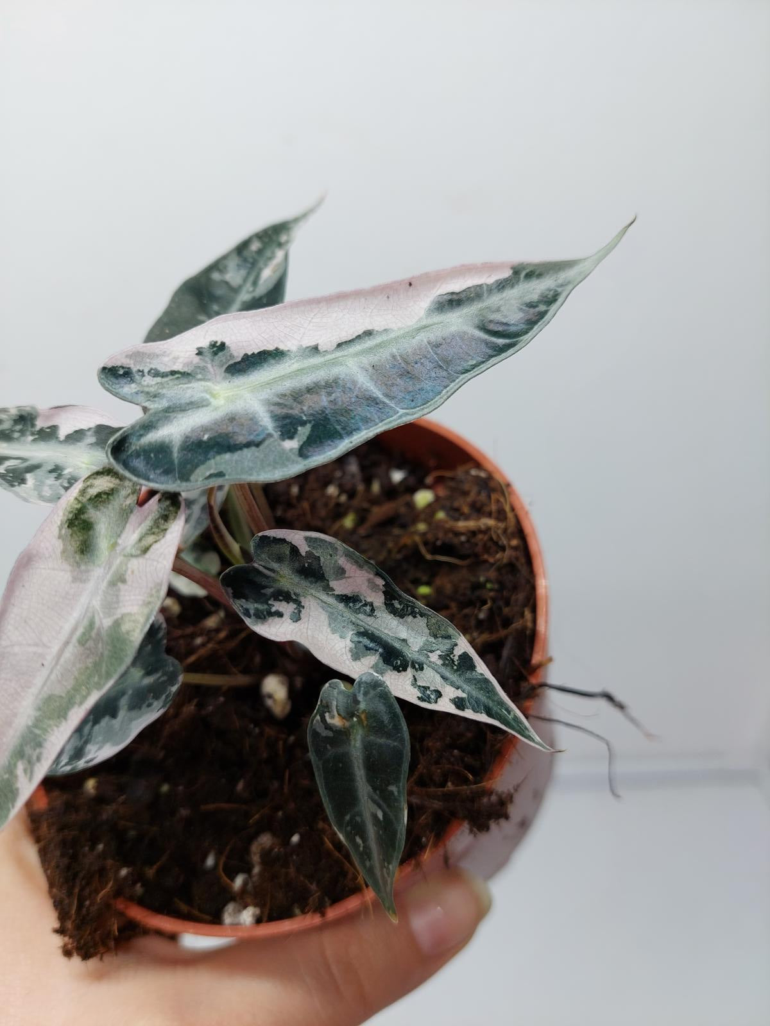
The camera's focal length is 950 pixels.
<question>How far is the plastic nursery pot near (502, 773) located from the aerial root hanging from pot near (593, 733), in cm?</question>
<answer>2.9 cm.</answer>
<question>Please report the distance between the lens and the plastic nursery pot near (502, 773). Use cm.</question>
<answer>20.7 cm.</answer>
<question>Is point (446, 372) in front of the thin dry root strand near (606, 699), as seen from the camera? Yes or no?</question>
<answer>Yes.</answer>
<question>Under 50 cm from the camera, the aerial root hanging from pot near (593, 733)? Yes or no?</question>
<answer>Yes.</answer>
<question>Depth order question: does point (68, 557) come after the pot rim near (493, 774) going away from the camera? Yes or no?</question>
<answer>No.</answer>
